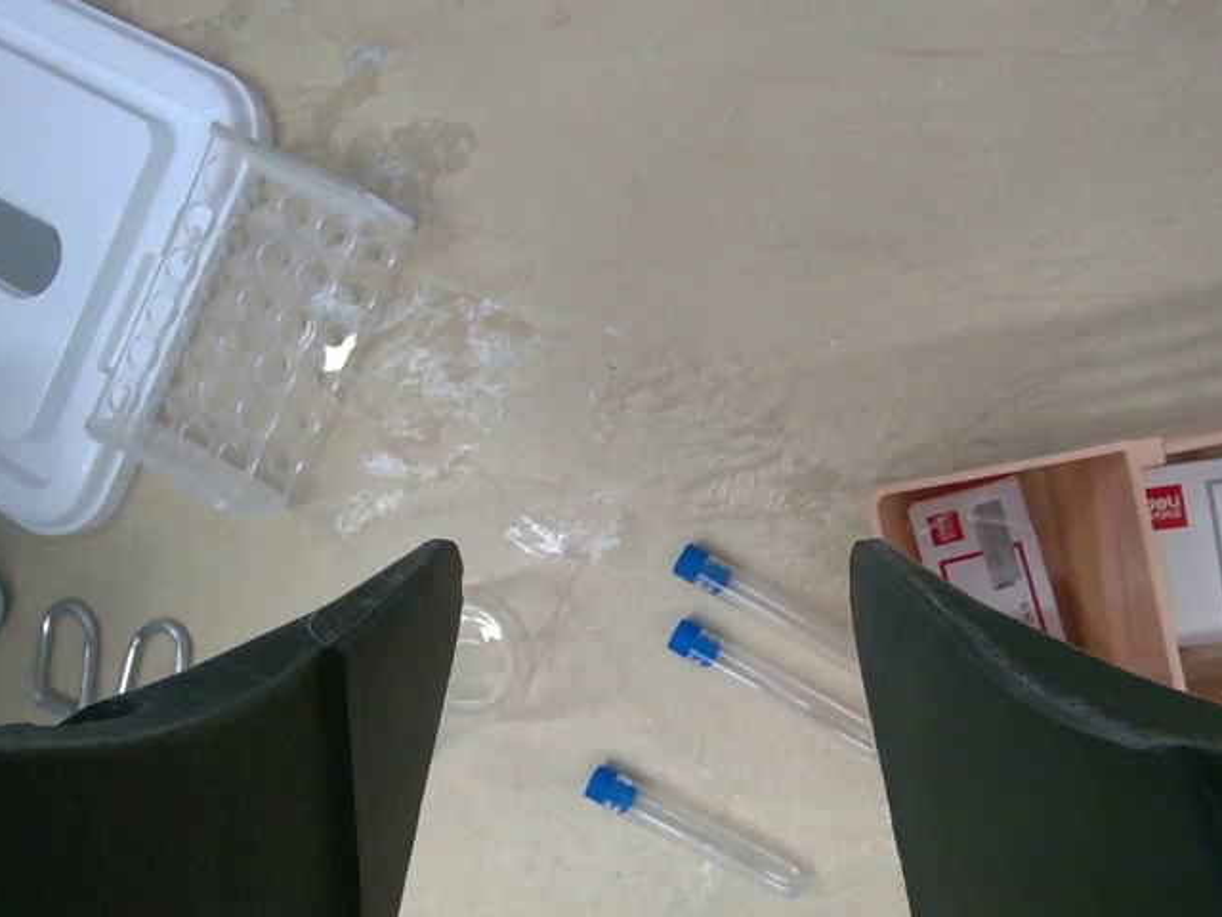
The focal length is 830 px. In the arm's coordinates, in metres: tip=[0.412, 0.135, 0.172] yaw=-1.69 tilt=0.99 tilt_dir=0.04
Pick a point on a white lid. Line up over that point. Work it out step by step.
White lid: pixel (48, 119)
Where the gripper would land: (758, 543)
Gap right in the image ≈ -0.303 m
Gap up in the image ≈ 0.183 m
Image right, in the arm's axes = (cos(yaw), sin(yaw)) = (cos(-1.69), sin(-1.69)) = (-0.119, -0.993)
Image up, in the arm's axes = (-sin(yaw), cos(yaw)) = (0.993, -0.119)
Move = gap right · image right + gap up · image up = -0.303 · (-0.119, -0.993) + 0.183 · (0.993, -0.119) = (0.218, 0.279) m
New position = tip + move = (0.412, 0.135) + (0.218, 0.279) = (0.630, 0.414) m
Distance to move = √(0.218² + 0.279²) = 0.354 m
Lined up to begin with (within 0.02 m)? 0.354 ≥ 0.02, so no
